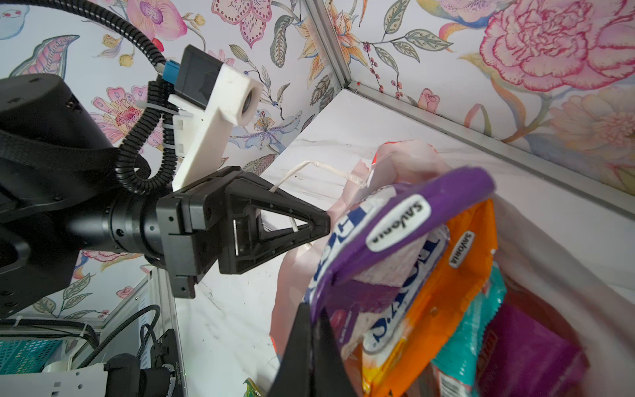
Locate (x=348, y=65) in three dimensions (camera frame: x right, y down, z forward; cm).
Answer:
(10.9, -32.2, 62.4)

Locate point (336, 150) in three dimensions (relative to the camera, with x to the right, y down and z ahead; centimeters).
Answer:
(6.7, -8.7, 54.9)

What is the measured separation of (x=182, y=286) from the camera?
0.469ft

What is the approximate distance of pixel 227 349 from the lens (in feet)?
1.465

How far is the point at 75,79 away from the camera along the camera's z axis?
398mm

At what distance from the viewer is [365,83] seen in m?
0.620

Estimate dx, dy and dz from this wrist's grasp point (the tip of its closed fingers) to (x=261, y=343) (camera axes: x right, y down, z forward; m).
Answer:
(-0.089, 0.225, 0.325)

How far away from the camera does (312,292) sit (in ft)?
0.269

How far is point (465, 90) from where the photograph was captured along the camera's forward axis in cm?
39.1

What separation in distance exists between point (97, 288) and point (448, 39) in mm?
992

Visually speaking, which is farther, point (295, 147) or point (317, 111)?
point (317, 111)

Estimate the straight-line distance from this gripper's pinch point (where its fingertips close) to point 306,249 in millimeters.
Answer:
92

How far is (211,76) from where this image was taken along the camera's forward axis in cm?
14.0

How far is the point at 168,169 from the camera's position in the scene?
0.165m

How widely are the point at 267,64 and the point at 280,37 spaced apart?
6.5 cm

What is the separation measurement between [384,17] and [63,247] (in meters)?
0.536

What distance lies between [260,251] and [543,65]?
402 millimetres

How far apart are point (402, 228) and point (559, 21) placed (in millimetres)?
349

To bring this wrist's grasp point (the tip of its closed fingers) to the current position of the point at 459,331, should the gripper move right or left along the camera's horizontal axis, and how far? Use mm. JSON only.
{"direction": "right", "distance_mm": 93}

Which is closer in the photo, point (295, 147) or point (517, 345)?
point (517, 345)

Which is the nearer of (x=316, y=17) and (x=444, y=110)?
(x=444, y=110)

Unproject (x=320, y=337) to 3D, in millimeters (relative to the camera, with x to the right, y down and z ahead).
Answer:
(4, 45, 72)

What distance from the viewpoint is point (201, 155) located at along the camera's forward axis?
15.4 centimetres

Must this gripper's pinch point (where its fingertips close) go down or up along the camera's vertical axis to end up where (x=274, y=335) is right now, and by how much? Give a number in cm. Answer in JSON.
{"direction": "down", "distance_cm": 4.4}

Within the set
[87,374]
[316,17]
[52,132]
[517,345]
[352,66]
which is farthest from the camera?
[352,66]

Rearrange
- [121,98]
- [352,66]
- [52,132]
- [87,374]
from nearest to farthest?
[52,132], [87,374], [121,98], [352,66]

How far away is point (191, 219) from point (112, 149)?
83 mm
